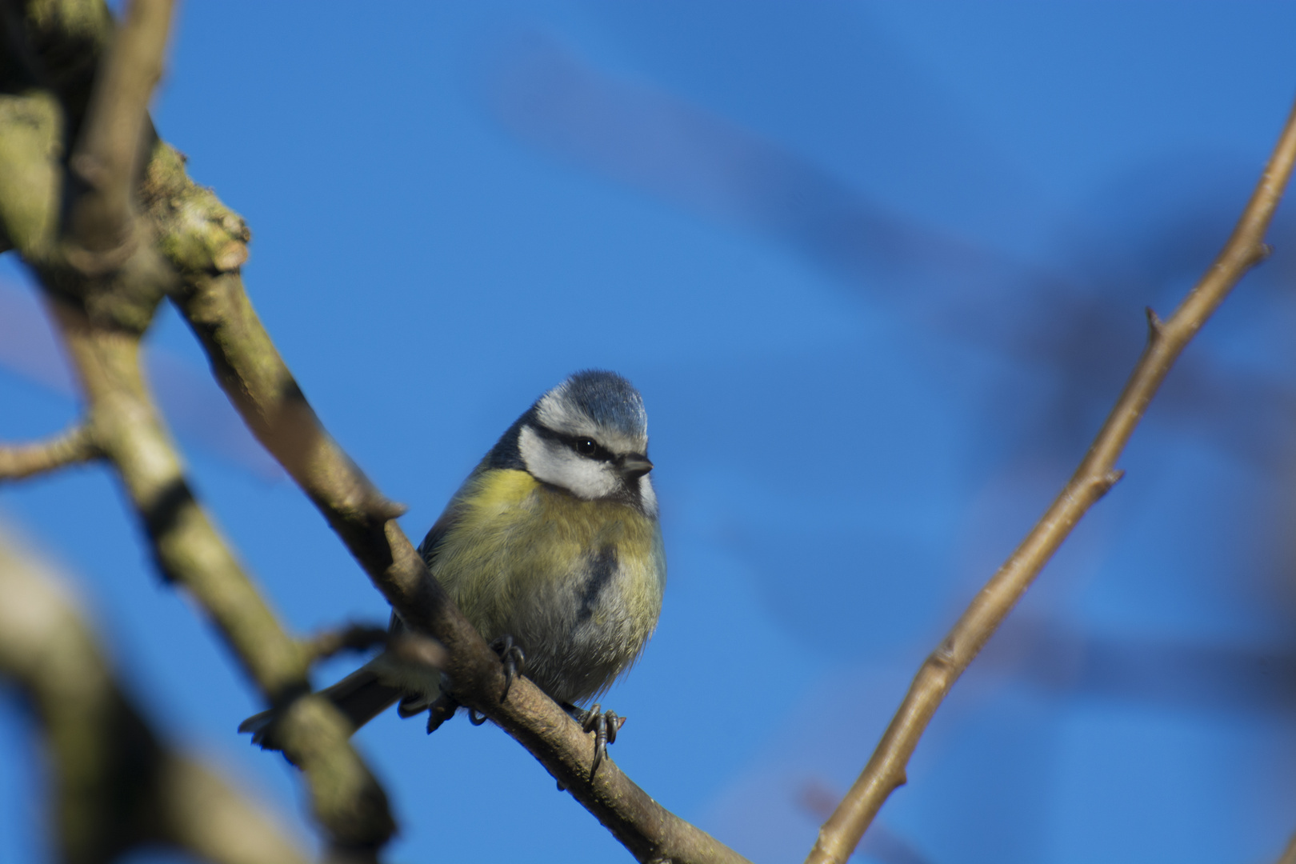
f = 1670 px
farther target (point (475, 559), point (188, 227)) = Point (475, 559)
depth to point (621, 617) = 31.6 cm
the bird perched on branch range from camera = 30.7 cm
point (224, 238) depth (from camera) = 18.3 cm
